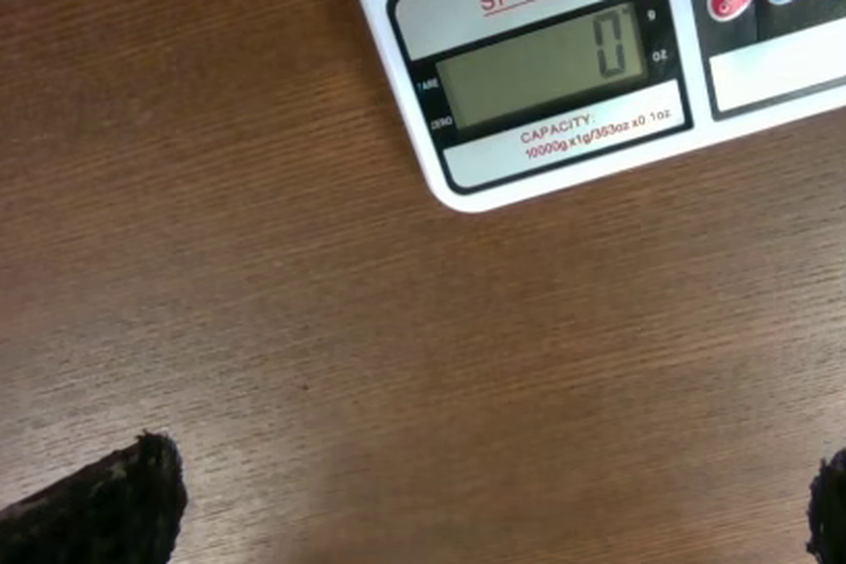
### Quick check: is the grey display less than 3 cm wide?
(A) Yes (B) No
(A) Yes

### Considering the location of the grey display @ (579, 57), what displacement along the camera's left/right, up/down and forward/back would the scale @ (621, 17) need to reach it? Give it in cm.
1.0 cm to the left / 0.9 cm down / 0.4 cm forward

